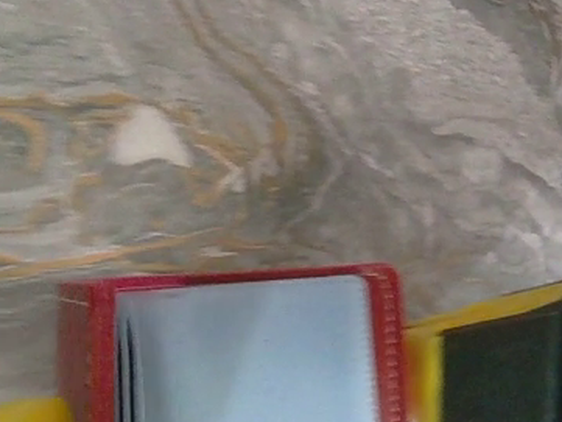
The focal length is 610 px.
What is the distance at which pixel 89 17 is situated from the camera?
17.6 cm

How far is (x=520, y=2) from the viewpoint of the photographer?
0.264 metres

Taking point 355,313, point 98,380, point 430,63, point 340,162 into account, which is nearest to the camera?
point 98,380

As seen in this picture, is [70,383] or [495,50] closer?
[70,383]

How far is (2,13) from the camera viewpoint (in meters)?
0.166

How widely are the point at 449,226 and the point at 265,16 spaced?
10.3 cm

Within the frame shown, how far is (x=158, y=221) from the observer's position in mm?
179

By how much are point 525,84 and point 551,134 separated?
27 millimetres

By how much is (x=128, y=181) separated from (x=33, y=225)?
0.086ft

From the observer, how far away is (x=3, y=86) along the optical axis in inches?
6.46

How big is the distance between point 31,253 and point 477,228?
15.8 cm

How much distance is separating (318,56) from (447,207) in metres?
0.076

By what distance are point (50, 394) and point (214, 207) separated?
0.065m

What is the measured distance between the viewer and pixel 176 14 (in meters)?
0.187

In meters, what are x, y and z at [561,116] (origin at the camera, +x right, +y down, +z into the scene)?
(0.131, -0.044, 0.270)

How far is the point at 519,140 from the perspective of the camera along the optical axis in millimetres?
254

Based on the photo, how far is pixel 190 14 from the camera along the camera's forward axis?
0.189 m

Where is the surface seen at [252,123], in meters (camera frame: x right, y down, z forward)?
(-0.008, -0.027, 0.195)

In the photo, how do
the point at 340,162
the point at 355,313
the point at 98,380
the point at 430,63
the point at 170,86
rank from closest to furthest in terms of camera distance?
the point at 98,380 < the point at 355,313 < the point at 170,86 < the point at 340,162 < the point at 430,63

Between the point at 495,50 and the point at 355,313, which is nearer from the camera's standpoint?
the point at 355,313

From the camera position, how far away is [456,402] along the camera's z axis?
0.529ft

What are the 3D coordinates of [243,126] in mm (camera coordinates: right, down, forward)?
(-11, -26, 194)

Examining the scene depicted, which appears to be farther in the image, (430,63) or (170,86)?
(430,63)
